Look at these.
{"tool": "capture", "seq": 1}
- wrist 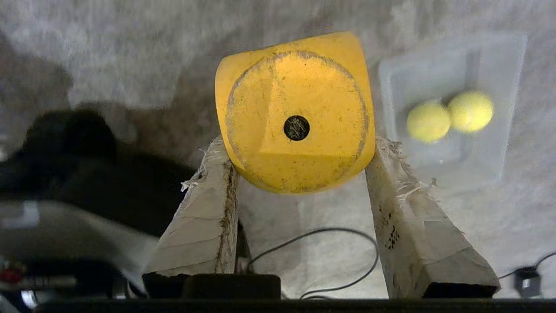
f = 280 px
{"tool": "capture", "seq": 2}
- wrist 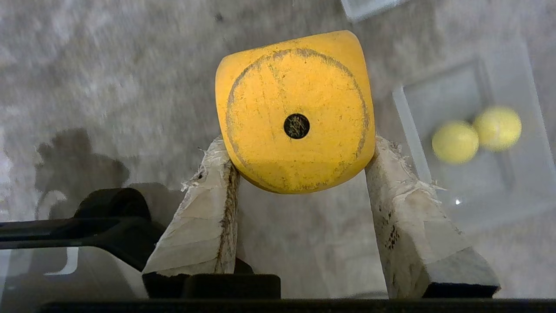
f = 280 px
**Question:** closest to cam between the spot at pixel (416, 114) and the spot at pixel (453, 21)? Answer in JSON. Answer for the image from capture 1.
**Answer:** {"estimate": "spot at pixel (453, 21)"}

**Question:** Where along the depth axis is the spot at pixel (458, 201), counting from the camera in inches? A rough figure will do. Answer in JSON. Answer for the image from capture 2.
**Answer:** {"estimate_in": 20}

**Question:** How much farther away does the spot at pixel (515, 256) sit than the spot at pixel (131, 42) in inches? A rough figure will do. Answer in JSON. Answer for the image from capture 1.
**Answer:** {"estimate_in": 12}

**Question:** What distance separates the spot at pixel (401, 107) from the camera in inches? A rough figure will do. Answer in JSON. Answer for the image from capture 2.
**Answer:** {"estimate_in": 19}

